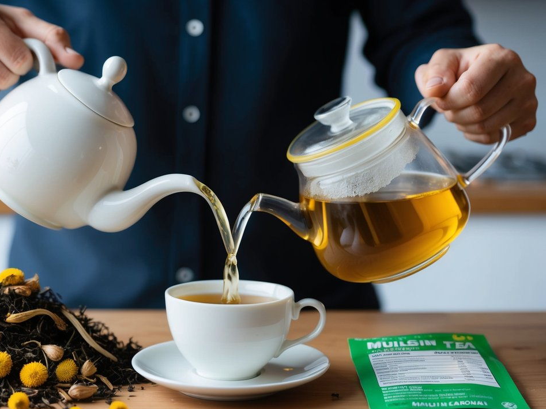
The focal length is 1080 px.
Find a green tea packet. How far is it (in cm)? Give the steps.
Pixel: (434, 373)
Opposite edges: (354, 363), (515, 386)
Size in pixels = √((515 - 354)² + (386 - 363)²) = 163 px
Real size ≈ 12.7 cm
Depth = focal length × real size / size in pixels = 1080 × 12.7 / 163 = 84.1 cm
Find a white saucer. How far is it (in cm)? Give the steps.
Pixel: (251, 388)
Opposite edges: (133, 367), (326, 370)
Size in pixels = √((326 - 133)² + (370 - 367)²) = 193 px
Real size ≈ 14.9 cm
Depth = focal length × real size / size in pixels = 1080 × 14.9 / 193 = 83.4 cm
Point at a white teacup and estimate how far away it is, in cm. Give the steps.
Pixel: (234, 327)
Opposite edges: (170, 328), (324, 322)
Size in pixels = √((324 - 170)² + (328 - 322)²) = 154 px
Real size ≈ 11.5 cm
Depth = focal length × real size / size in pixels = 1080 × 11.5 / 154 = 80.6 cm
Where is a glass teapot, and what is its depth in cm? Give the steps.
Pixel: (372, 191)
Opposite edges: (253, 197), (464, 191)
Size in pixels = √((464 - 253)² + (197 - 191)²) = 211 px
Real size ≈ 16.1 cm
Depth = focal length × real size / size in pixels = 1080 × 16.1 / 211 = 82.4 cm
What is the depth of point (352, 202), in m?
0.80
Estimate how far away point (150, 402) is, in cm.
79.9
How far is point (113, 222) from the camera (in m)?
0.82
